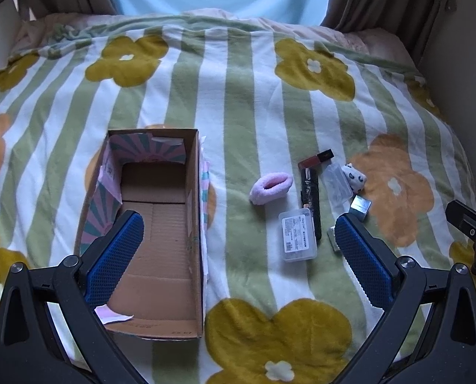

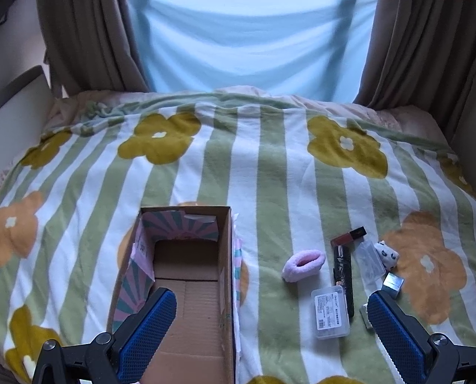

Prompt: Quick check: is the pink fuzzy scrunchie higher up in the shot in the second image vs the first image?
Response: no

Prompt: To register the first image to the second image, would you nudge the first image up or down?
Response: down

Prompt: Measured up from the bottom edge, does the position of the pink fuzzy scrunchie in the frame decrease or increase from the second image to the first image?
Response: increase

